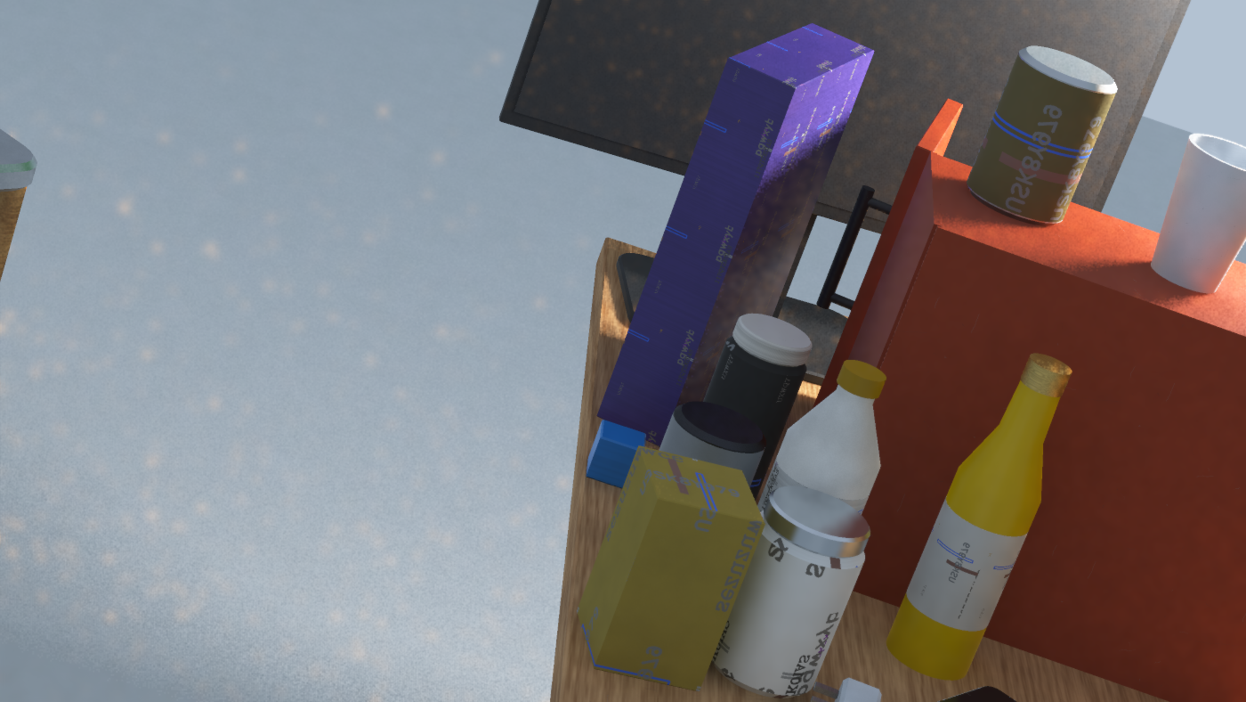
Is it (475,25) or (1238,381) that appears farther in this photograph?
(475,25)

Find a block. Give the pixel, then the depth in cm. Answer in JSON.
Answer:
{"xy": [613, 453], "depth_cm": 213.3}

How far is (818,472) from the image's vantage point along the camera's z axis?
1943 millimetres

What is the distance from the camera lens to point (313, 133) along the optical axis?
4707mm

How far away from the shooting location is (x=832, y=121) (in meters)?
2.286

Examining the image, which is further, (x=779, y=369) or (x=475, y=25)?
(x=475, y=25)

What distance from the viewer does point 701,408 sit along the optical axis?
1.999 m

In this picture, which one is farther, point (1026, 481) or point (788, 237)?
point (788, 237)

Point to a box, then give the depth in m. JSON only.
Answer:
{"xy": [669, 568], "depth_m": 1.852}

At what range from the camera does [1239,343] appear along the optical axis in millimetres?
2029

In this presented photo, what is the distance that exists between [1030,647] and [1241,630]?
0.488 ft

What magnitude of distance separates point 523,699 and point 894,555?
47.20 inches

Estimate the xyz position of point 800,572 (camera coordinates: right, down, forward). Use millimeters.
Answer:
(113, 140, 1881)

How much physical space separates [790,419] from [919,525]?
0.304m

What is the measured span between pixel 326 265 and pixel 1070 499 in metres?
2.264

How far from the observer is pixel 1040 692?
81.36 inches

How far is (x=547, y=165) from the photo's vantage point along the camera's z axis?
4954 millimetres

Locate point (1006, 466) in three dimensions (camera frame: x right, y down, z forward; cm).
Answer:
(25.6, 7.7, 198.1)

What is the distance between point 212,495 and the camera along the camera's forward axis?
3437mm
